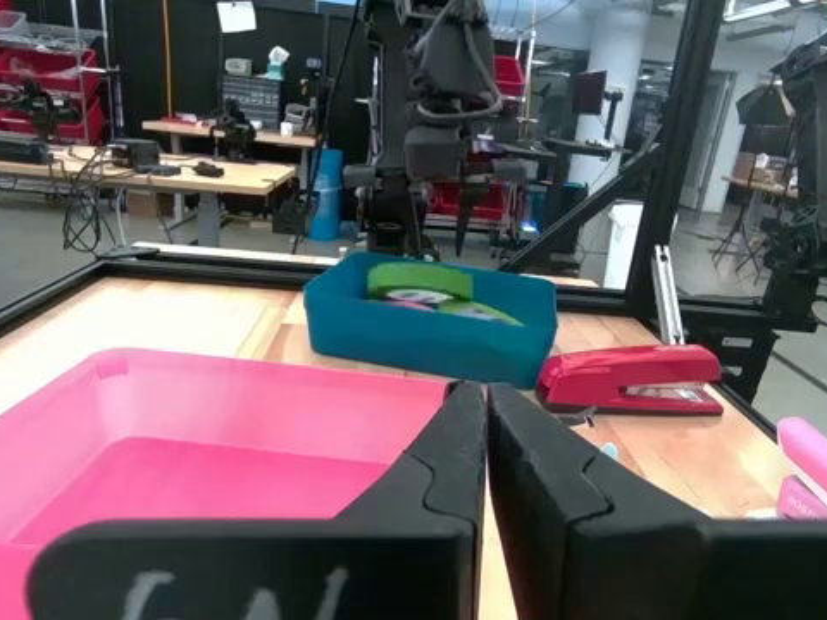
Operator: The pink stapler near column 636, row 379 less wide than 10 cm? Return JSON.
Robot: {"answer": true}
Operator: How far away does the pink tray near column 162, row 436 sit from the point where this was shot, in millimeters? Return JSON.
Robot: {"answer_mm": 403}
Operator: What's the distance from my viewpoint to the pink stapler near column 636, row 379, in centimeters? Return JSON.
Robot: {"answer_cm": 50.6}
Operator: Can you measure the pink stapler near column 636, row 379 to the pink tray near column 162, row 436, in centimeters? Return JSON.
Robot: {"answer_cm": 39.5}
